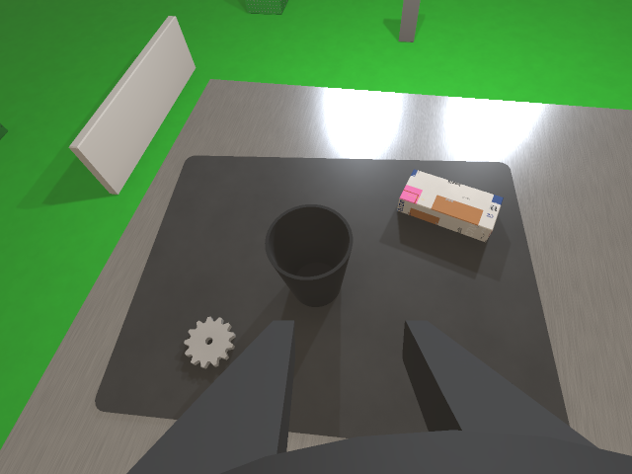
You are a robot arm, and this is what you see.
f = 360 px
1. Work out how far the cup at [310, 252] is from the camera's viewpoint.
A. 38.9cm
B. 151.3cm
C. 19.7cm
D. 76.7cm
A
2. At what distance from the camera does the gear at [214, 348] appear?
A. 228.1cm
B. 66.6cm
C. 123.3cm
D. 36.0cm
D
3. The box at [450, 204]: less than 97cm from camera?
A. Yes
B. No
A
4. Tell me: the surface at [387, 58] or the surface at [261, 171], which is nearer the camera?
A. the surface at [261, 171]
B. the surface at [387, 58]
A
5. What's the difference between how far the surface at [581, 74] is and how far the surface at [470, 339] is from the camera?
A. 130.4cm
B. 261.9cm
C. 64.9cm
A
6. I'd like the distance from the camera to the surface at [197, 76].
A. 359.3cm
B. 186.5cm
B
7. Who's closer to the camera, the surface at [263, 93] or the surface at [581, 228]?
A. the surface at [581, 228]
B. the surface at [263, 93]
A
